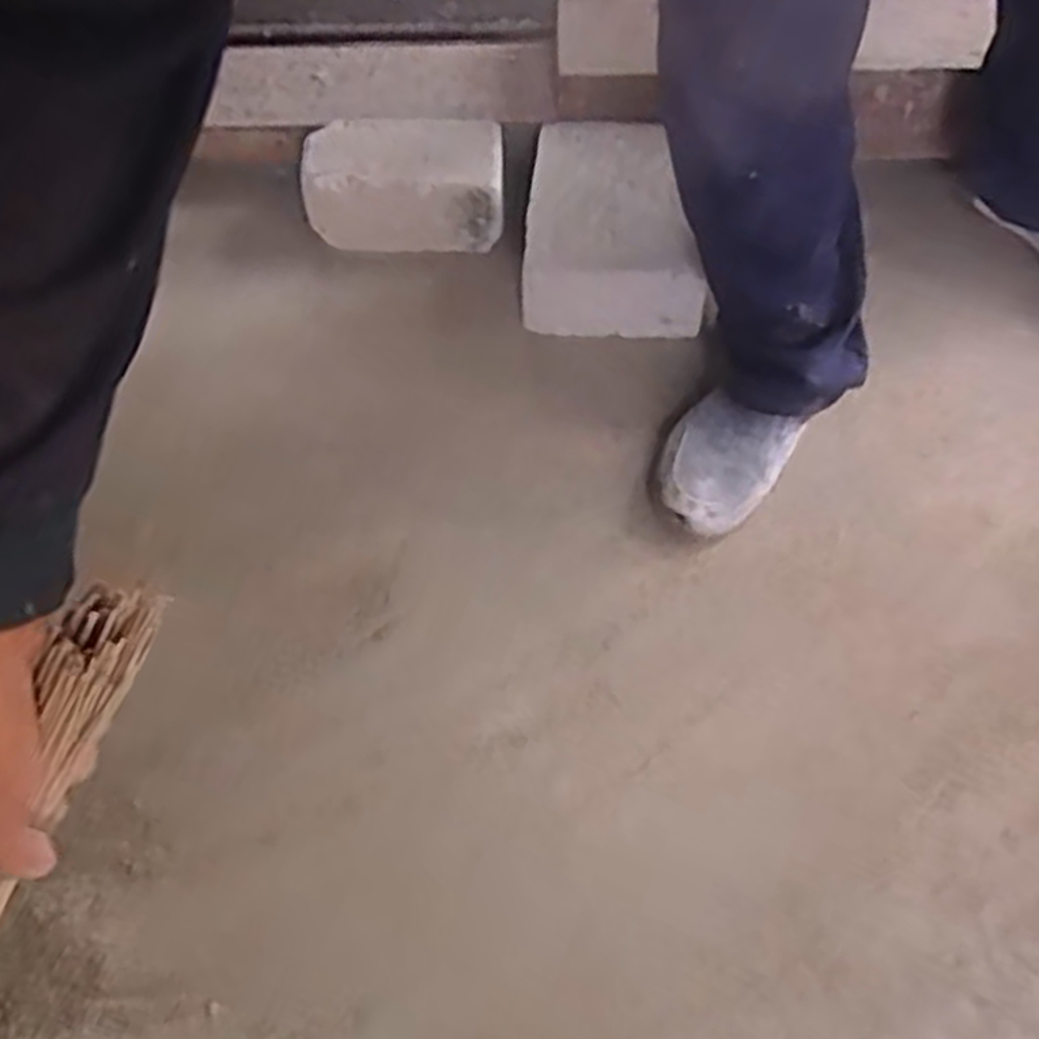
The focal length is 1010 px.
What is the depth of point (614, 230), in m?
0.96
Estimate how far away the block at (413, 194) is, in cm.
105.0
